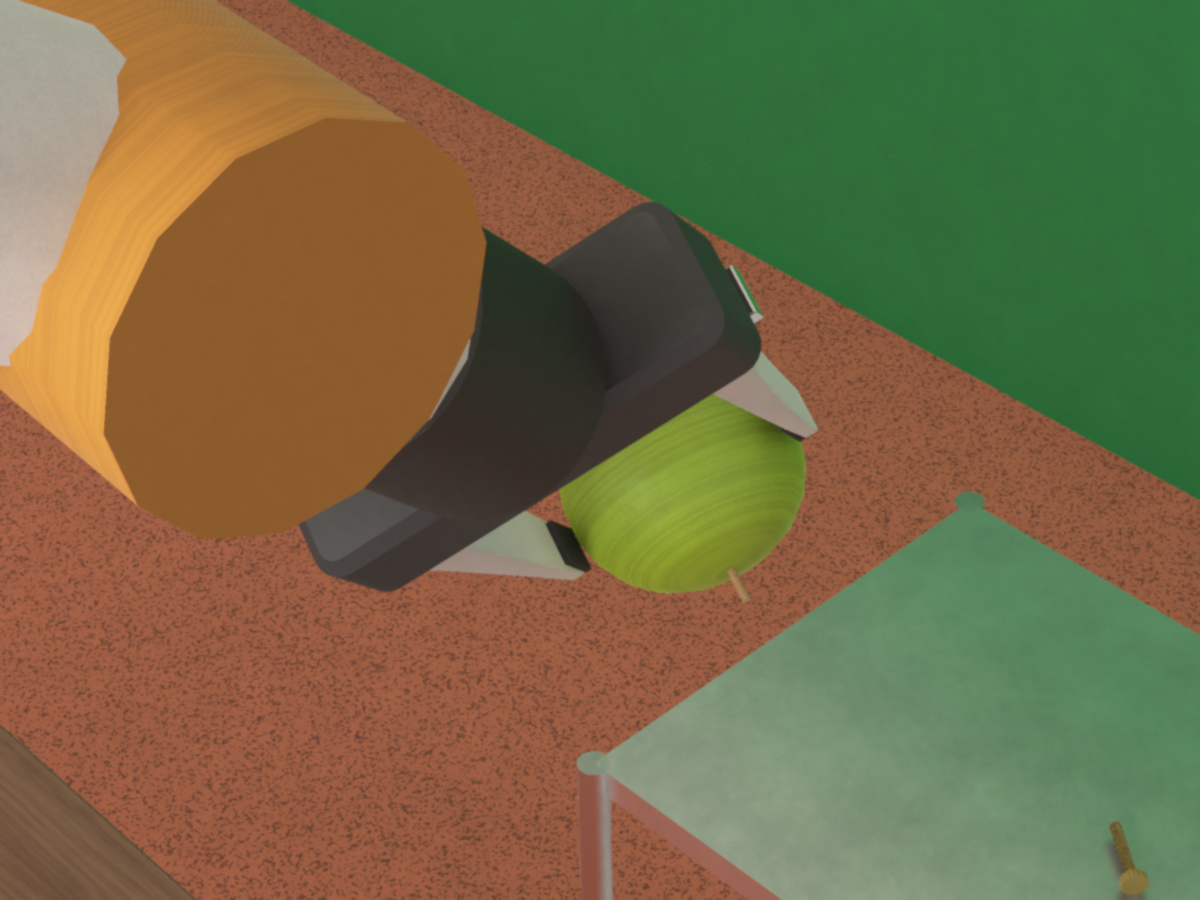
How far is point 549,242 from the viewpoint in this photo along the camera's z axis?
3142 mm

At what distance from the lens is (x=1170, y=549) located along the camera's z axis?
2705mm

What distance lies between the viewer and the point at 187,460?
1.561 feet

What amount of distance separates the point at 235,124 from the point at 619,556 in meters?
0.30

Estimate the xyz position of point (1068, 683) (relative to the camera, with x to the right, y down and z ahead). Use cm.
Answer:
(25.3, 12.6, 148.8)

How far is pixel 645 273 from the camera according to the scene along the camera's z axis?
24.61 inches

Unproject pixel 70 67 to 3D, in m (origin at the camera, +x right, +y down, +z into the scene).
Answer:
(-0.089, -0.064, 0.465)

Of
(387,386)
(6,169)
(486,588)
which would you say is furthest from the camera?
(486,588)

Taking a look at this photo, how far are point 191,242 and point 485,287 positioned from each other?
119mm

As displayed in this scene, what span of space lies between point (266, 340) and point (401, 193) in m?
0.04

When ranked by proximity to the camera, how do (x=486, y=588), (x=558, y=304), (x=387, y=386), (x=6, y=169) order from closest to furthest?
1. (x=6, y=169)
2. (x=387, y=386)
3. (x=558, y=304)
4. (x=486, y=588)

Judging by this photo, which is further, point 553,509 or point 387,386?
point 553,509

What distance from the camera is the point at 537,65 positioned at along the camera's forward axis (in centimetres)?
325.3

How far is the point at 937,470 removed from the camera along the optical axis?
110.52 inches

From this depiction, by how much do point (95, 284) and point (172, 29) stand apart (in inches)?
2.18

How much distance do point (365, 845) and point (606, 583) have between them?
404 millimetres

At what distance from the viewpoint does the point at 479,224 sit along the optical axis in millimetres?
497

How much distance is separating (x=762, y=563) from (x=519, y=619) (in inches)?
9.79

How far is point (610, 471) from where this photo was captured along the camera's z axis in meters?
0.73

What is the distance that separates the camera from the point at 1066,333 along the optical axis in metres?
2.80

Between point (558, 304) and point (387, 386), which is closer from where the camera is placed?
point (387, 386)

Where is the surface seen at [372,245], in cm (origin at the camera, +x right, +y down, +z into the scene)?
(-4.0, -3.6, 48.1)

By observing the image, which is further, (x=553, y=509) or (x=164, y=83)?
(x=553, y=509)
